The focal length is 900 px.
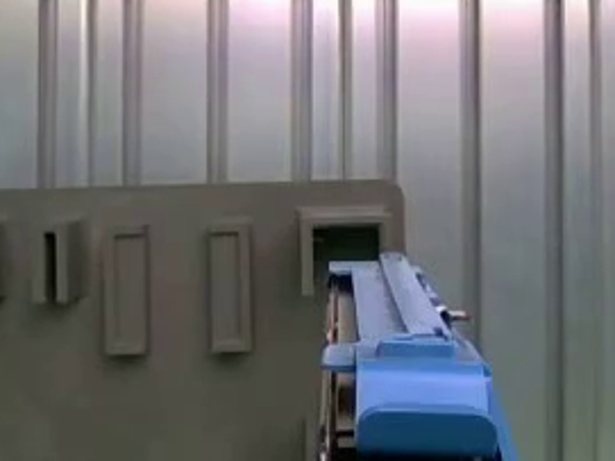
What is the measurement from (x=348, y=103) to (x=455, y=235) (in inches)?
3.12

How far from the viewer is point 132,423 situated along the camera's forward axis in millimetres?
421

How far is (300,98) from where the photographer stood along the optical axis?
1.365 feet

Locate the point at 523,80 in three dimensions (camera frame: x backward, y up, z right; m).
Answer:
(-0.414, 0.071, 0.102)

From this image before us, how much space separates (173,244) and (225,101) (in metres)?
0.070

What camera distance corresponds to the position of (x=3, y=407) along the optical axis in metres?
0.423

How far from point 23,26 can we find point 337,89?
0.487 ft

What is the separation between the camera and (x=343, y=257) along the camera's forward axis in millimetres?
406

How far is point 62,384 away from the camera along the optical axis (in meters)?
0.421

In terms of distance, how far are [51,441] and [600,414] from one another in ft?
0.835

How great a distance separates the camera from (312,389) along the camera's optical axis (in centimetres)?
41.7

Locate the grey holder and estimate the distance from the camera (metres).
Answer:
[178, 364], 0.418 metres

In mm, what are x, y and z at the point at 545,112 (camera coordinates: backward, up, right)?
(-416, 56, 112)

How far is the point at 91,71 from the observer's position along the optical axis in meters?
0.417

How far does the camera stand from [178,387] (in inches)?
16.49
